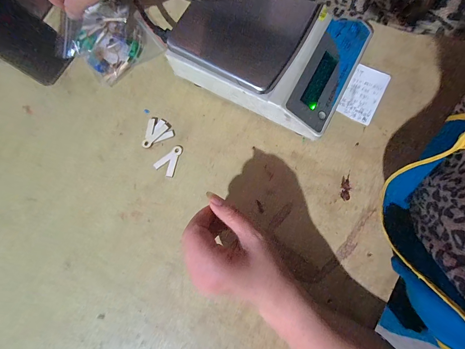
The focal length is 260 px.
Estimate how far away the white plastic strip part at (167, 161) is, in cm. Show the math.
Endpoints: (183, 149), (165, 174)
Physical size: about 4.5 cm
Size in the image = sqrt((183 - 165)^2 + (174 - 149)^2) = 31 px
Depth = focal length * physical size / size in the image = 260 * 4.5 / 31 = 37.7 cm
